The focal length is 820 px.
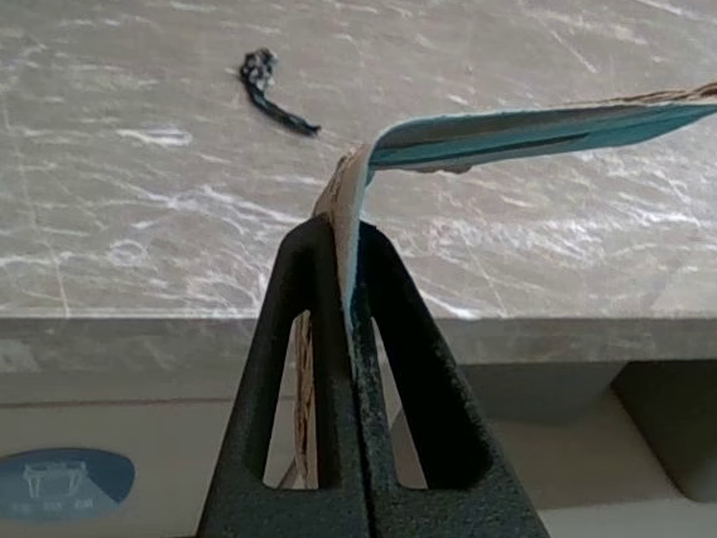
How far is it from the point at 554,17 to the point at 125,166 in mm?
500

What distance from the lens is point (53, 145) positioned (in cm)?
41.7

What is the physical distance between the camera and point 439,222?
473 millimetres

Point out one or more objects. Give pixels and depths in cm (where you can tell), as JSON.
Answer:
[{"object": "cardboard", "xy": [587, 120]}, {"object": "counter", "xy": [85, 190], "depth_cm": 39.8}]

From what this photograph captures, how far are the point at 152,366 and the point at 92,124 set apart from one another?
0.501 ft

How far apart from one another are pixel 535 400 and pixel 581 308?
516 mm

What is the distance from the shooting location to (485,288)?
17.26 inches

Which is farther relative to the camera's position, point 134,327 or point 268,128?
point 268,128

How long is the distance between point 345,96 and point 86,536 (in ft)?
1.176

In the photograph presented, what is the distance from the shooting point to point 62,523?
21.40 inches

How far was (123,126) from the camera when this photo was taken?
0.448 meters

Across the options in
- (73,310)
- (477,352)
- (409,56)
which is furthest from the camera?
(409,56)

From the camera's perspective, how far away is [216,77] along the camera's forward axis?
0.520m

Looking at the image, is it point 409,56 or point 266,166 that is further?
point 409,56

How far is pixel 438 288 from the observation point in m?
0.426

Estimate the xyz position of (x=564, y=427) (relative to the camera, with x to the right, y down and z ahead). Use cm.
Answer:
(23.5, 18.5, 98.8)

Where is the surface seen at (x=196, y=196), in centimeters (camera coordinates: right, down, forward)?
(-8.6, -3.8, 42.3)

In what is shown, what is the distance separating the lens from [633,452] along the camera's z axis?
3.255ft
